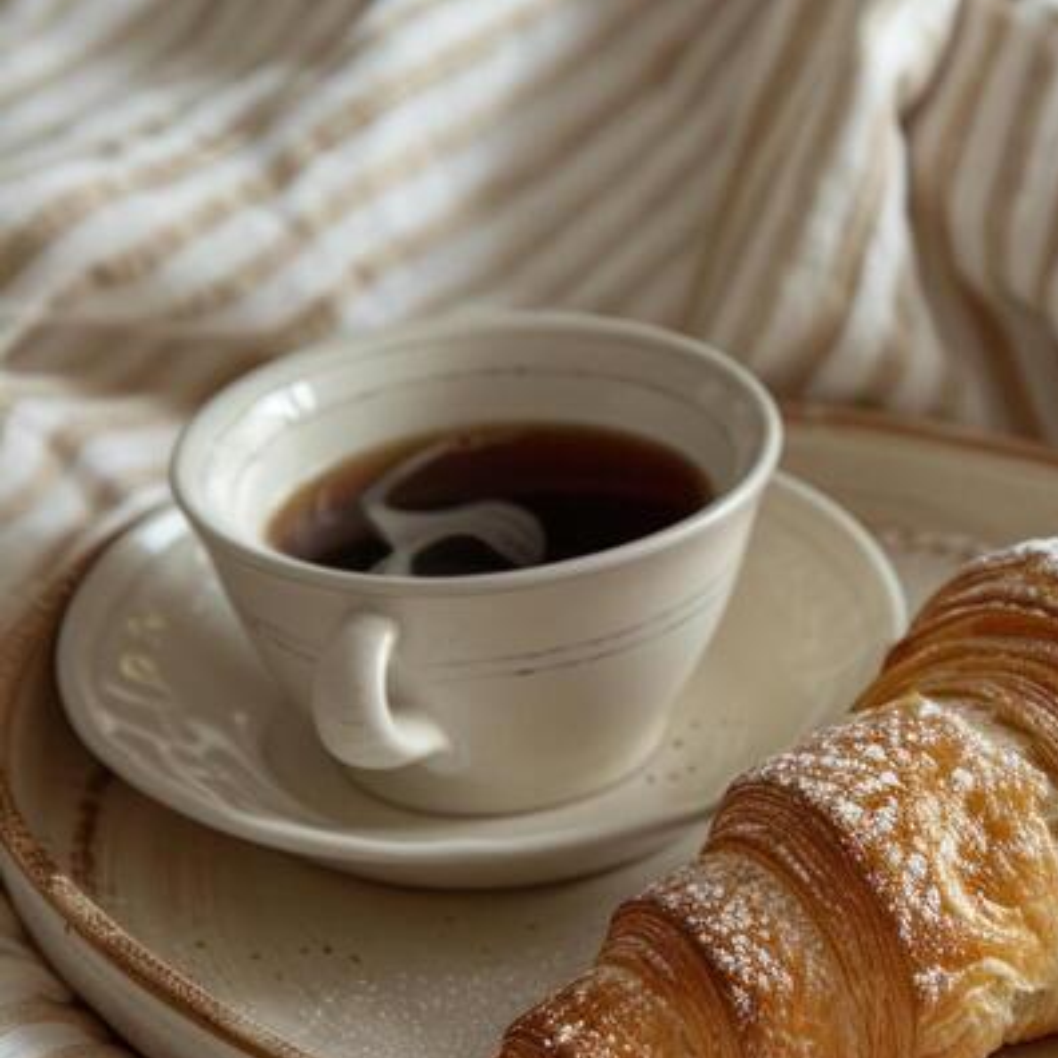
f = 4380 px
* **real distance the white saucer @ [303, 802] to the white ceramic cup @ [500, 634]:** 5 centimeters.
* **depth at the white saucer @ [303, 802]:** 74 centimeters.
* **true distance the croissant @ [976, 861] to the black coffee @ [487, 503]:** 13 centimeters.
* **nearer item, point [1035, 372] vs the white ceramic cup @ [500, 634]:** The white ceramic cup @ [500, 634].
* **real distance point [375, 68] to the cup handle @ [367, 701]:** 24 centimeters.
